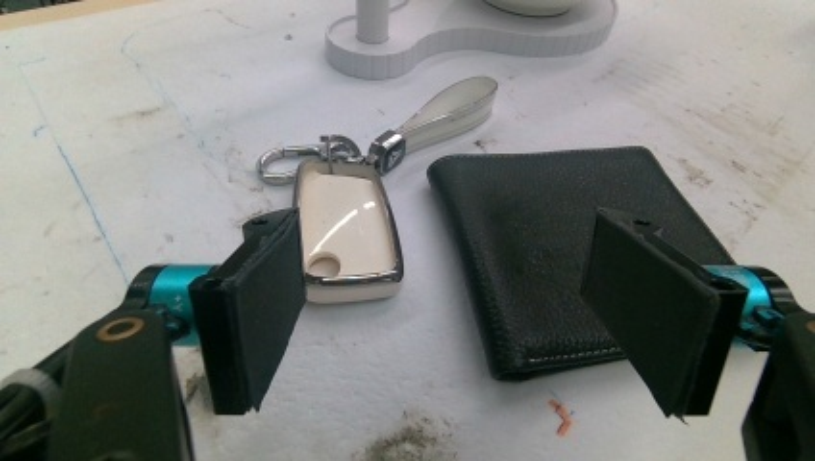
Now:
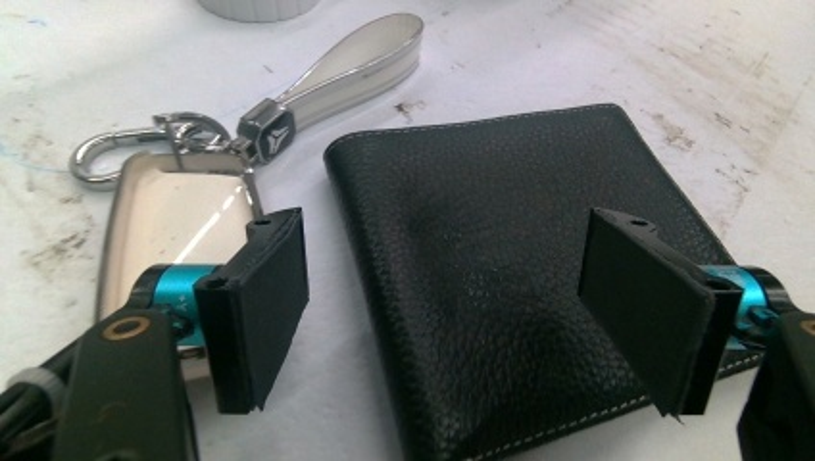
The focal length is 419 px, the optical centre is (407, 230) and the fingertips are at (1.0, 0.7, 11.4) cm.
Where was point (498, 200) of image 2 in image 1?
[554, 206]
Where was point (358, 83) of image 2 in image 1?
[448, 124]
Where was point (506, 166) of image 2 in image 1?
[559, 184]
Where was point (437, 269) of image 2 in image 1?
[510, 245]
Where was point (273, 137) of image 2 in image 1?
[392, 156]
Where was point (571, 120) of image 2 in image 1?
[609, 156]
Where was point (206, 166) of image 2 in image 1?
[348, 172]
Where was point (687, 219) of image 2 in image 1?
[698, 231]
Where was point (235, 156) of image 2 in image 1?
[367, 167]
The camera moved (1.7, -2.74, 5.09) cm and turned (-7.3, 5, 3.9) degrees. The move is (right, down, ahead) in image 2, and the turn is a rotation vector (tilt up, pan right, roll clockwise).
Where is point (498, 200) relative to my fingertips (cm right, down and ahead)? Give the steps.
Match in image 1: (554, 206)
Lens distortion: small
With the camera's turn undone = (554, 206) rotated by (7.3, -5, -3.9) degrees = (512, 144)
Disparity in y = 144 - 200 = -56 px
Pixels from centre = 144 - 230 = -86 px
Depth = (focal length * move down - pixels from centre * move ahead) / disparity = (419 * (-2.74) - (-86) * 5.09) / (-56) = (-1148.06 - (-437.74)) / (-56) = -710.32 / (-56) = 12.7 cm
Right of the camera = (x - centre x) * depth / focal length = (498 - 407) * 12.7 / 419 = 2.8 cm
Down from the camera = (y - centre y) * depth / focal length = (200 - 230) * 12.7 / 419 = -0.9 cm
Offset = (right, down, depth) - fingertips = (2.8, -0.9, 12.7) - (1.0, 0.7, 11.4) = (1.8, -1.6, 1.3) cm
Between the fingers? no
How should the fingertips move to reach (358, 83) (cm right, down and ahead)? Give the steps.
Match in image 1: (448, 124)
Lens distortion: small
With the camera's turn undone = (448, 124) rotated by (7.3, -5, -3.9) degrees = (403, 64)
Disparity in x = 403 - 358 = 45 px
Pixels from centre = 403 - 407 = -4 px
Depth = (focal length * move right - pixels from centre * move ahead) / disparity = (419 * 1.7 - (-4) * 5.09) / 45 = (712.3 - (-20.36)) / 45 = 732.66 / 45 = 16.3 cm
Right of the camera = (x - centre x) * depth / focal length = (358 - 407) * 16.3 / 419 = -1.9 cm
Down from the camera = (y - centre y) * depth / focal length = (83 - 230) * 16.3 / 419 = -5.7 cm
Offset = (right, down, depth) - fingertips = (-1.9, -5.7, 16.3) - (1.0, 0.7, 11.4) = (-2.9, -6.4, 4.9) cm
Between the fingers? no
